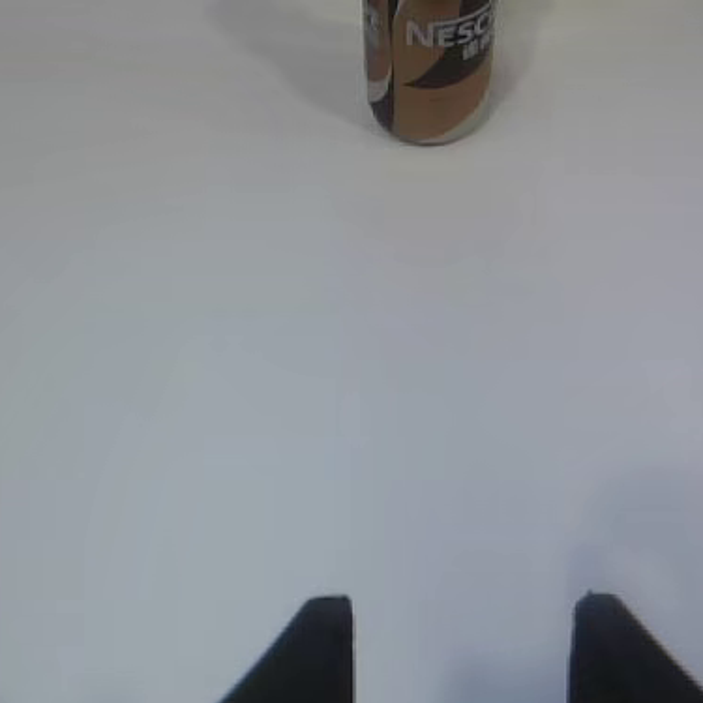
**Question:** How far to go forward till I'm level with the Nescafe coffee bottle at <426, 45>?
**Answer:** Approx. 33.3 centimetres.

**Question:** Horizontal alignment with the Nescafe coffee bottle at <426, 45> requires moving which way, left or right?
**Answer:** Left, as far as I can tell.

